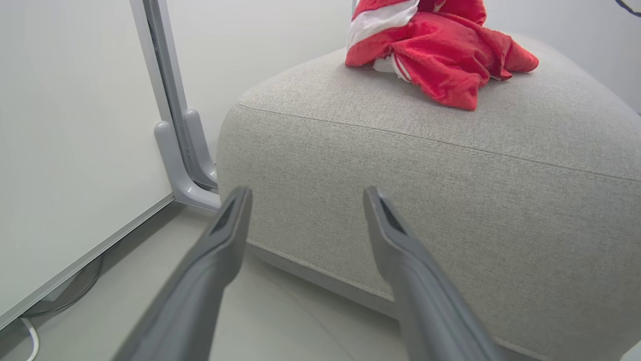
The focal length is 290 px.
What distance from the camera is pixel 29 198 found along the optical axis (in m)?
0.40

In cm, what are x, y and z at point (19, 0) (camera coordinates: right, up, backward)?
(-38.5, 23.1, -33.6)

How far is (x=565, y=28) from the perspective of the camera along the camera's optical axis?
97.5cm

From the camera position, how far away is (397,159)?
0.30 meters

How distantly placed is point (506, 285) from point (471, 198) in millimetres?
102

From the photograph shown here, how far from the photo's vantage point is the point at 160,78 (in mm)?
558

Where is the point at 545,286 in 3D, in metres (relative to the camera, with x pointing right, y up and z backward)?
(0.216, -0.102, -0.276)

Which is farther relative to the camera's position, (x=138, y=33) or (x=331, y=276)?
(x=138, y=33)

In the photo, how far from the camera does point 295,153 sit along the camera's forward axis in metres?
0.35

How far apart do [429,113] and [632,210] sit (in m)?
0.19

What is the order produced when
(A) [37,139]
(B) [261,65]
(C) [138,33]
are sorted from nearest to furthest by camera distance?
(A) [37,139] → (C) [138,33] → (B) [261,65]

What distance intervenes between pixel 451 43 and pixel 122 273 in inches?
26.63

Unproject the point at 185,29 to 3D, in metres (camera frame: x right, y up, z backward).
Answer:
(-0.278, 0.311, -0.579)

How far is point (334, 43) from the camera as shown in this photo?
4.136 feet

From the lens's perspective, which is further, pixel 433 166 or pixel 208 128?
pixel 208 128

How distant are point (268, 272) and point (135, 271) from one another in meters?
0.27

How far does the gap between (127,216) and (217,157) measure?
0.27m

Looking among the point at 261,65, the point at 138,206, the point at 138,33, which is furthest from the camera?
the point at 261,65

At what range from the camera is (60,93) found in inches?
16.02

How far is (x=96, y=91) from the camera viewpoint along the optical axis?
1.487ft

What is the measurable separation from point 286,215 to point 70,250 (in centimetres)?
38.8

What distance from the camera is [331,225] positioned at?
1.207ft
